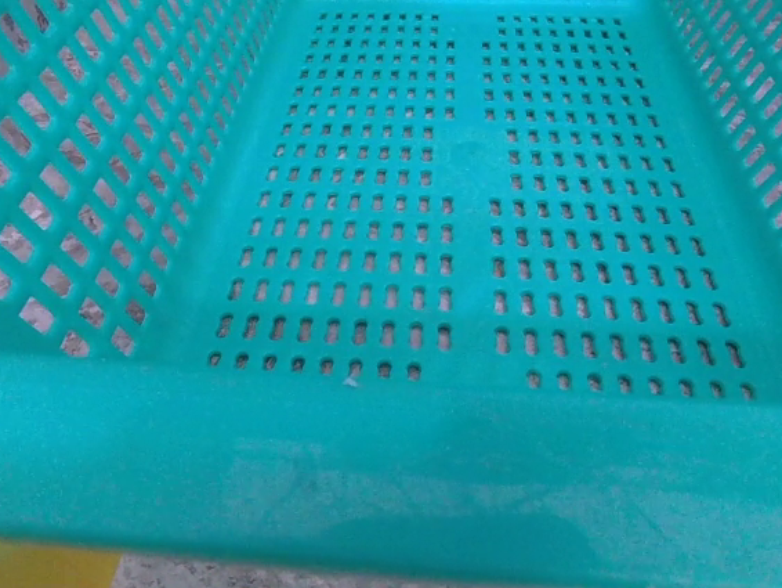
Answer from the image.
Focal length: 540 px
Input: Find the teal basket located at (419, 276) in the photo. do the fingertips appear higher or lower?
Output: Lower.
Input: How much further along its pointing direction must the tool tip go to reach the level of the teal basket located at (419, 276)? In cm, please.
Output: 11.0 centimeters.
